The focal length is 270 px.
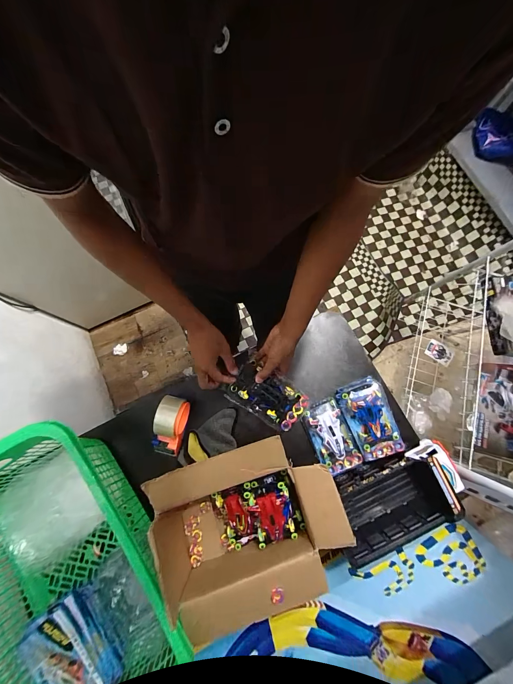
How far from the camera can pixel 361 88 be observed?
0.189m

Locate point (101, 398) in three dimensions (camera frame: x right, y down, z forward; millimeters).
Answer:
(-783, 287, 1385)

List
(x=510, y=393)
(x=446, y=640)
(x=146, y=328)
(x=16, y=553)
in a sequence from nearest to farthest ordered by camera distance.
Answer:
(x=446, y=640)
(x=16, y=553)
(x=510, y=393)
(x=146, y=328)

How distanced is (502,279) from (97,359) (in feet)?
5.708

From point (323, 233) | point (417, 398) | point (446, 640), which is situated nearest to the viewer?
point (323, 233)

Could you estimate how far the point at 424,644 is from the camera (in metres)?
0.496

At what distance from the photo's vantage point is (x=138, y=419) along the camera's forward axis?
55.21 inches

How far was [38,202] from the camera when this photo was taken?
3.998ft

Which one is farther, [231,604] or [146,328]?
[146,328]

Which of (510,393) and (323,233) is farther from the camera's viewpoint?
(510,393)

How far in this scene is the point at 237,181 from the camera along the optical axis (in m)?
0.245

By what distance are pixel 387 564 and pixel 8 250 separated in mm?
1577

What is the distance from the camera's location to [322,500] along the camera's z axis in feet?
1.702

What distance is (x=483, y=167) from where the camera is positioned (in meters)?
1.506

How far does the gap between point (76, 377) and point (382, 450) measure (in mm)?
1314

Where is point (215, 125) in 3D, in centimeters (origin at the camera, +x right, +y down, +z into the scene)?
(-2.9, -15.6, 19.8)

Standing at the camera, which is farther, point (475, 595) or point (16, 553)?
point (16, 553)

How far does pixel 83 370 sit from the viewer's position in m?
1.361

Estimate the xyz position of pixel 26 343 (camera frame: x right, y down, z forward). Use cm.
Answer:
(-91.2, 0.7, 109.0)

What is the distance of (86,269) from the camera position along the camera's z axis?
1449 millimetres

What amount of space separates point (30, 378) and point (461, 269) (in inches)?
86.95

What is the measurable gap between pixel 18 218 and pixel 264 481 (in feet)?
4.490

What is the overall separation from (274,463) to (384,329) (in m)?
1.127
